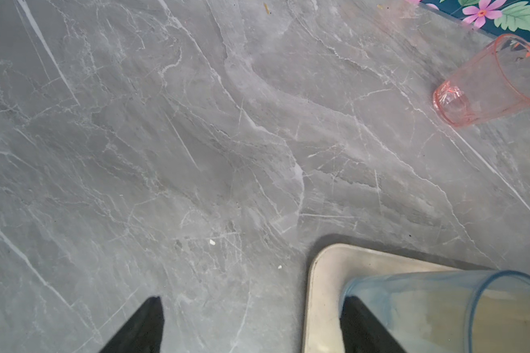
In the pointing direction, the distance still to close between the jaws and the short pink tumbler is twenty-three centimetres.
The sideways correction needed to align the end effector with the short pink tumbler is twenty-seven centimetres to the right.
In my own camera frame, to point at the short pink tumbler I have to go up.
